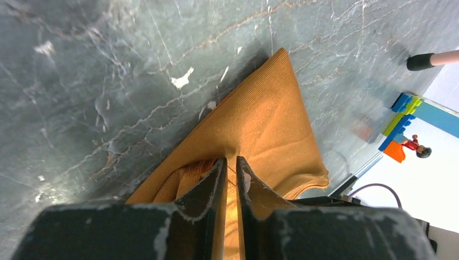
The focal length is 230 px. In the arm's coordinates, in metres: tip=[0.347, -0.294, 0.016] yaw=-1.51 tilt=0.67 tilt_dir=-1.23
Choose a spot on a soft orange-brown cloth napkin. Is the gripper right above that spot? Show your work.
Soft orange-brown cloth napkin: pixel (257, 128)
Spot straight below the gripper: (224, 154)
Offset right in the image ≈ 0.021 m
Offset up in the image ≈ 0.017 m
Image right, in the arm's axes = (cos(yaw), sin(yaw)) = (cos(-1.51), sin(-1.51)) = (0.061, -0.998)
Image up, in the arm's axes = (-sin(yaw), cos(yaw)) = (0.998, 0.061)
Move = offset right * image right + offset up * image up = 0.021 * (0.061, -0.998) + 0.017 * (0.998, 0.061) = (0.018, -0.020) m
New position = tip + move = (0.347, -0.294) + (0.018, -0.020) = (0.365, -0.314) m
Length of the move = sqrt(0.018^2 + (-0.020)^2) = 0.027 m
Lined up (within 0.02 m)? 0.027 >= 0.02, so no
